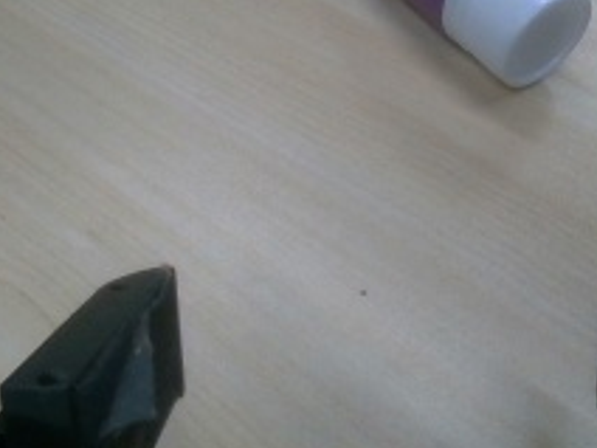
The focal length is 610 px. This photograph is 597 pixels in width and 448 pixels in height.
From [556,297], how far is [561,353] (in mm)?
13

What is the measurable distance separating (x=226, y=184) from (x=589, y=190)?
0.089 meters

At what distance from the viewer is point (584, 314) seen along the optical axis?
12.9 centimetres

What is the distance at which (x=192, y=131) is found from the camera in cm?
16.6

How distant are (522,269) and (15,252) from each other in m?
0.121

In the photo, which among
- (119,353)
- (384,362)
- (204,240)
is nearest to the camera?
(119,353)

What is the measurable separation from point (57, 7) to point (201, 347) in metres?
0.125

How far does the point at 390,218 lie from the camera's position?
0.146 meters

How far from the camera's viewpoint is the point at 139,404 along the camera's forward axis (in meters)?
0.079

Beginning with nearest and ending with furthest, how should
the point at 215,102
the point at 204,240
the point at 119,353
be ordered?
the point at 119,353 → the point at 204,240 → the point at 215,102

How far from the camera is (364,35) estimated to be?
0.581 feet

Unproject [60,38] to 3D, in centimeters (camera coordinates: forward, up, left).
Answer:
(19.0, 5.5, 7.0)

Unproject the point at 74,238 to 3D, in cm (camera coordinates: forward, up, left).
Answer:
(15.3, -0.4, 5.5)

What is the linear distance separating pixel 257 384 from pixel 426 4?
10.5cm

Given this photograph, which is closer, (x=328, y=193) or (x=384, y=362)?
(x=384, y=362)

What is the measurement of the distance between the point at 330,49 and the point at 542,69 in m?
0.058

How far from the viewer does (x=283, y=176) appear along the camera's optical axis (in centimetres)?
15.5

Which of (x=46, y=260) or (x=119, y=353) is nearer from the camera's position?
(x=119, y=353)

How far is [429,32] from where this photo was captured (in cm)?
17.4

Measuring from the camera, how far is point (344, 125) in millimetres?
161

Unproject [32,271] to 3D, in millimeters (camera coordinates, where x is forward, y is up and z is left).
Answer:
(150, -12, 63)

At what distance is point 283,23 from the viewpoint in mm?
183

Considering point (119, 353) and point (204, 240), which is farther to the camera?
point (204, 240)
